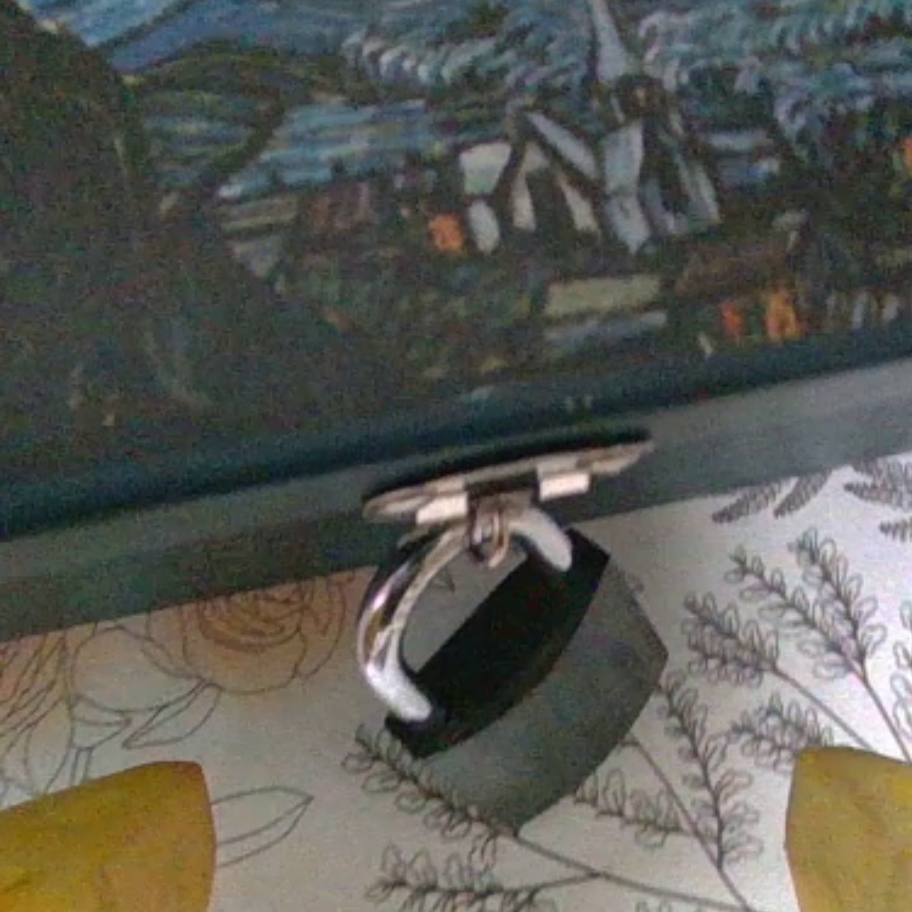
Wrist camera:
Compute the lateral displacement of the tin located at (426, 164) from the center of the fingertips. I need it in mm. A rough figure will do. left by 6 mm
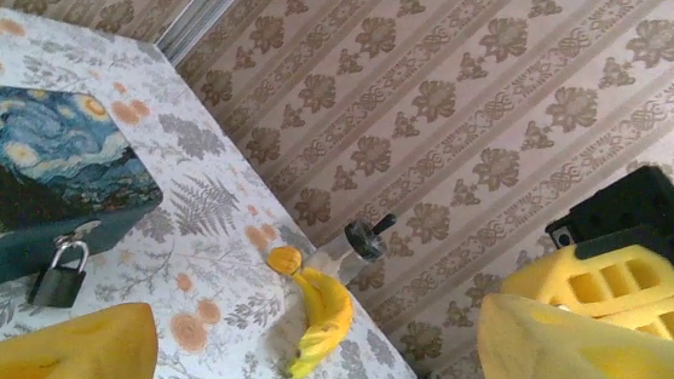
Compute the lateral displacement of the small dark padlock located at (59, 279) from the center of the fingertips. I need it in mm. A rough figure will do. left by 183 mm
